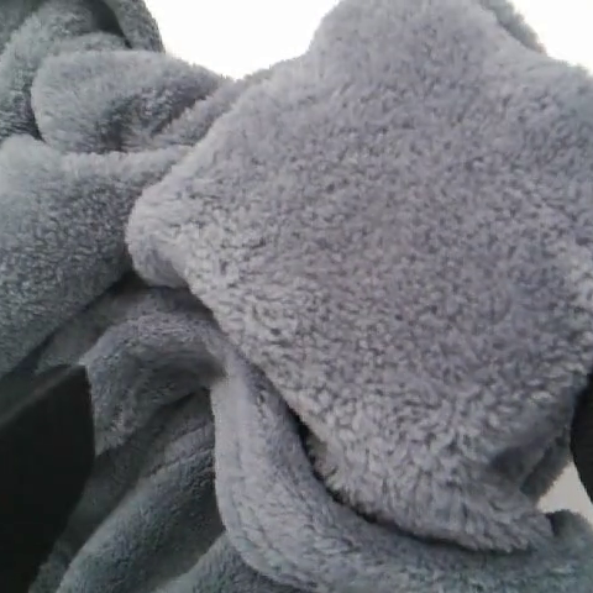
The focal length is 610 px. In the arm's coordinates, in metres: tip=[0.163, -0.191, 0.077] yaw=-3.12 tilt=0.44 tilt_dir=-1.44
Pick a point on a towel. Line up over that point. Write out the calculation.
Towel: at (404, 285)
Going straight down, the gripper lands at: (336, 431)
Offset right in the image ≈ 0.014 m
Offset up in the image ≈ 0.028 m
Image right, in the arm's axes = (cos(yaw), sin(yaw)) = (cos(-3.12), sin(-3.12)) = (-1.000, -0.022)
Image up, in the arm's axes = (-sin(yaw), cos(yaw)) = (0.022, -1.000)
Move = offset right × image right + offset up × image up = 0.014 × (-1.000, -0.022) + 0.028 × (0.022, -1.000) = (-0.013, -0.028) m
New position = tip + move = (0.163, -0.191) + (-0.013, -0.028) = (0.150, -0.219) m
Length of the move = √((-0.013)² + (-0.028)²) = 0.031 m
Lined up to begin with (within 0.02 m)? 0.031 ≥ 0.02, so no
